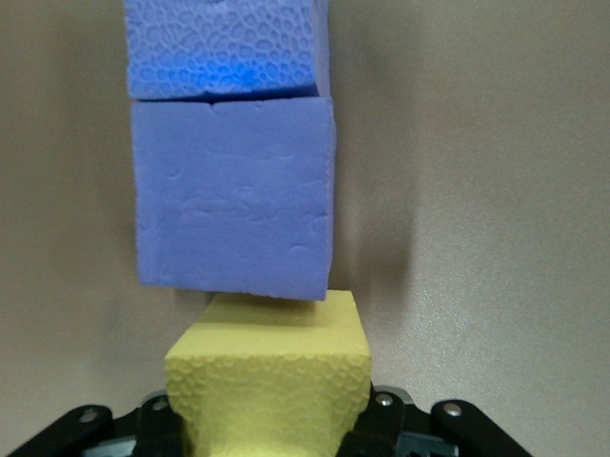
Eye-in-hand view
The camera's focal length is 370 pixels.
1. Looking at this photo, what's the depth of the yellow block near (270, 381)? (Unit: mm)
Somewhere near 102 millimetres.
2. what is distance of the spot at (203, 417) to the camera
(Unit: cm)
10.5 centimetres or so.
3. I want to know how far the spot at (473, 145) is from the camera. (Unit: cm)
Its depth is about 15.6 centimetres.
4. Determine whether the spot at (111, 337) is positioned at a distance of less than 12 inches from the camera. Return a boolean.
true
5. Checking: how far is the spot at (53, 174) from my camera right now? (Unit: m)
Depth: 0.183 metres.
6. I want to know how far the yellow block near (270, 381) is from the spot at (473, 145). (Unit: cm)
roughly 12.5 centimetres
